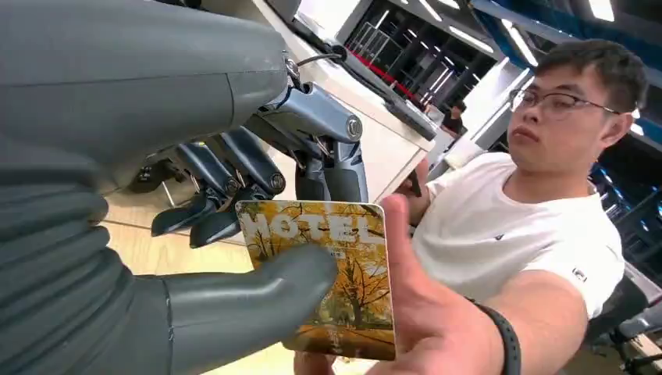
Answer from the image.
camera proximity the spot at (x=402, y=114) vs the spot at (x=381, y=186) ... spot at (x=402, y=114)
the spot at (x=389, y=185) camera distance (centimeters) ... 47
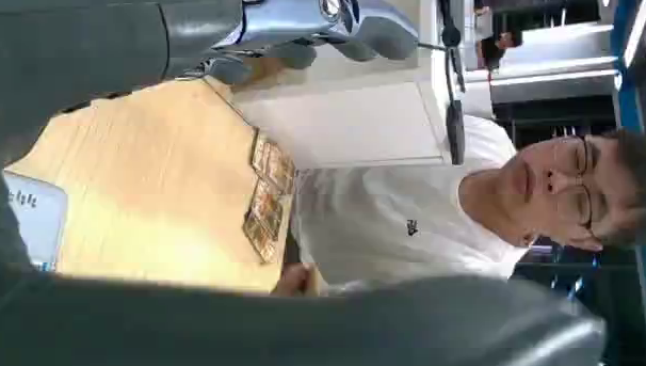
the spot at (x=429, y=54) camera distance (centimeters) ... 49
